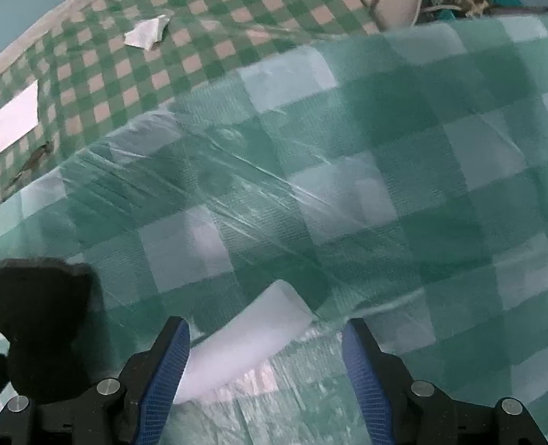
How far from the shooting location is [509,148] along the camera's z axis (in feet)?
0.376

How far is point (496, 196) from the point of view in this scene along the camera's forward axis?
115 millimetres

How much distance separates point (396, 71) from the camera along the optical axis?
0.121 m

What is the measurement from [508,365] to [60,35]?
836 millimetres

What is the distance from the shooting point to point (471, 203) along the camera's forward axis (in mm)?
117

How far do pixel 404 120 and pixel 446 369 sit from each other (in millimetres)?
107

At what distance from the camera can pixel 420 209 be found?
0.120m

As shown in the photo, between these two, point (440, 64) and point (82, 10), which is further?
point (82, 10)

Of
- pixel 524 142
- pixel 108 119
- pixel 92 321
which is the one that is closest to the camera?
pixel 524 142

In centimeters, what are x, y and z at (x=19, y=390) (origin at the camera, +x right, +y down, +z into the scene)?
(-11.4, 7.3, 9.7)

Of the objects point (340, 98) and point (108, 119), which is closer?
point (340, 98)

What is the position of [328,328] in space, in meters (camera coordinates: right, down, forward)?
(0.022, 0.042, 0.123)

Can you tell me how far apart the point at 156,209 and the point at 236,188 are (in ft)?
0.119

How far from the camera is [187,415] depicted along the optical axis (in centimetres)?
12.8

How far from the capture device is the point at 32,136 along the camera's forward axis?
1.742 ft

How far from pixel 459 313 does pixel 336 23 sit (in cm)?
49.8

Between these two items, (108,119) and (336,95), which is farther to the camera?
(108,119)

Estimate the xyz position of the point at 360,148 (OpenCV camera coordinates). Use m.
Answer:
(0.034, -0.030, 0.123)

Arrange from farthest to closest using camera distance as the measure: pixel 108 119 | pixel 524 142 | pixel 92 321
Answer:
pixel 108 119
pixel 92 321
pixel 524 142

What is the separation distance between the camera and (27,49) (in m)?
0.511

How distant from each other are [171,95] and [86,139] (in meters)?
0.173

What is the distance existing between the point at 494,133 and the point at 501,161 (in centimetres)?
1.3

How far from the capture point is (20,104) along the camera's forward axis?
0.531 meters
